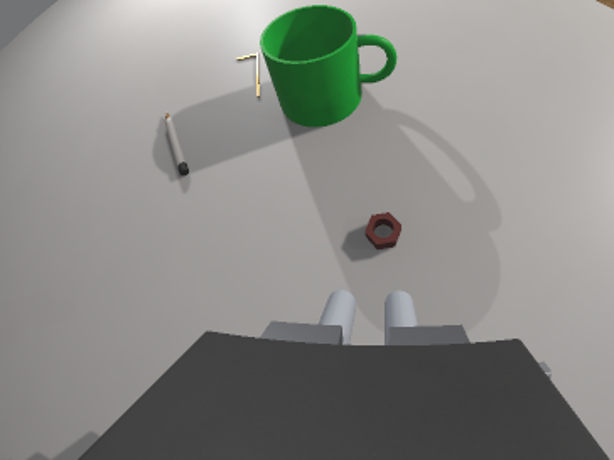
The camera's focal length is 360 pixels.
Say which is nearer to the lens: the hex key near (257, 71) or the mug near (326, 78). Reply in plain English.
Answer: Should be the mug.
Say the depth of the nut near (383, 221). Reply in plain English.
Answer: It's roughly 292 mm from the lens.
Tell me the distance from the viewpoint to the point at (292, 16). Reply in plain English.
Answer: Looks like 315 mm.
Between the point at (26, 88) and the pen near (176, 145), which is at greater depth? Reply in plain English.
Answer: The point at (26, 88) sits farther back.
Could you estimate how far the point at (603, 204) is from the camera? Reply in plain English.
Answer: I'd estimate 256 mm.
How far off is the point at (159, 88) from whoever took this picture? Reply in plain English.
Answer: Its depth is about 432 mm.
